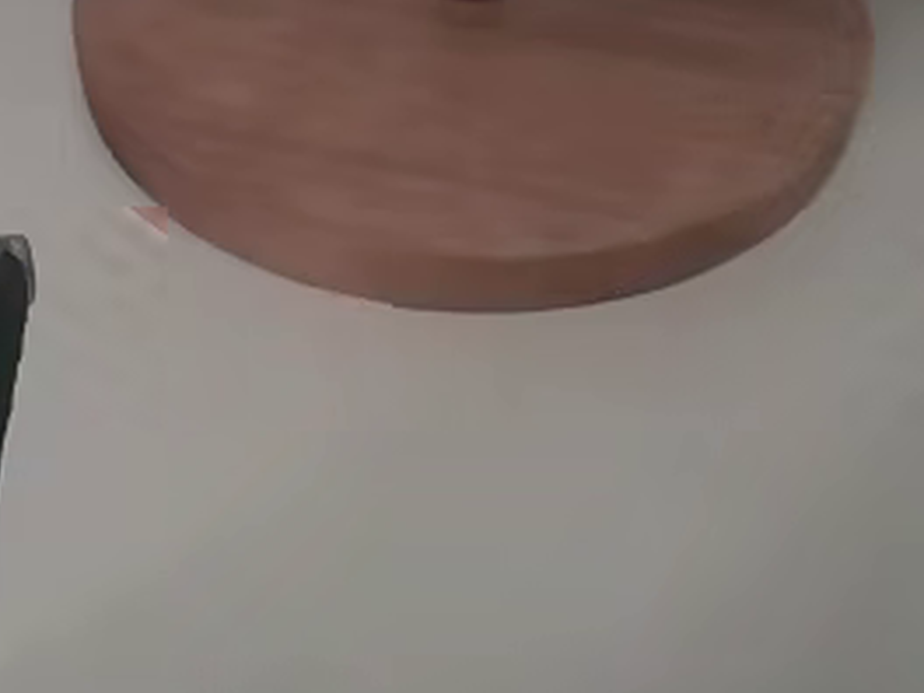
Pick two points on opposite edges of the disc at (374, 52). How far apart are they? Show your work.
Physical size ≈ 12.7 cm
Edges: (80, 35), (866, 83)
Size in pixels = sqrt((866 - 80)^2 + (83 - 35)^2) = 787 px
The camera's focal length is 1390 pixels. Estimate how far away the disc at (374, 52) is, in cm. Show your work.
Depth = focal length * physical size / size in pixels = 1390 * 12.7 / 787 = 22.4 cm
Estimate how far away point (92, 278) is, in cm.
19.8
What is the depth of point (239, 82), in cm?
21.6
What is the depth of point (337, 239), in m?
0.192
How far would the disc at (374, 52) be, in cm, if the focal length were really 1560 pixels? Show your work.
Depth = focal length * physical size / size in pixels = 1560 * 12.7 / 787 = 25.2 cm
